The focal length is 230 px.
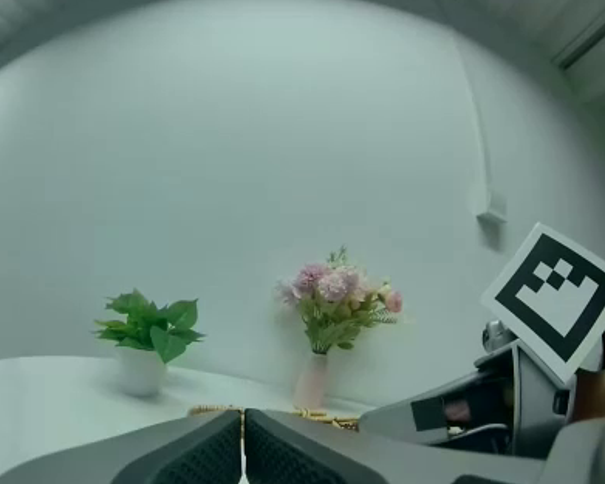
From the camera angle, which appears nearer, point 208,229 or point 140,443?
point 140,443

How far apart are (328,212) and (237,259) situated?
0.252 m

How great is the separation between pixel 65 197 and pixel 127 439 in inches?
34.47

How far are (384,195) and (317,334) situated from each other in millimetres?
400

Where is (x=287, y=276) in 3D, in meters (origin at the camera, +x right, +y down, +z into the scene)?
(-0.035, 0.080, 0.557)

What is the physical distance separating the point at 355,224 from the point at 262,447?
56.5 cm

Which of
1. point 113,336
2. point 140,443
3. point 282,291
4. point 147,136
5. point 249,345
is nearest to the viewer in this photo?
point 140,443

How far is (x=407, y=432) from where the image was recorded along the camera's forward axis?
12.1 centimetres

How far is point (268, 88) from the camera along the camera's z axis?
67.3 centimetres

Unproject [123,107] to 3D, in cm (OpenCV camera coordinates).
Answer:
(-56.1, -49.9, 62.3)

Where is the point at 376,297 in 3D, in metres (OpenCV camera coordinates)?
(0.149, 0.105, 0.461)

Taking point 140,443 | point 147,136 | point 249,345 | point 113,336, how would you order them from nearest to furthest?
point 140,443, point 113,336, point 249,345, point 147,136

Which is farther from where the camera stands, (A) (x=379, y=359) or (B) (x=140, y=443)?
(A) (x=379, y=359)

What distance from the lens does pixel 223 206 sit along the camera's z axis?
0.577 metres

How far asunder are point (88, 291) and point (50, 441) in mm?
494

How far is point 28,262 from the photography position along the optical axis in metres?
0.455

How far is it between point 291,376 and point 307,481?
0.529 meters

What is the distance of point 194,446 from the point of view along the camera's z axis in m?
0.050

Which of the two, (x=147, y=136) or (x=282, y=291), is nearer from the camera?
(x=282, y=291)

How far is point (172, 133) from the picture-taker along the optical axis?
2.005 feet

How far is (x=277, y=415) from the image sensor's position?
0.282ft

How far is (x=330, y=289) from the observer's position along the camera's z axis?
37.4 centimetres

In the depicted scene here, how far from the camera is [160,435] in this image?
5.2 cm
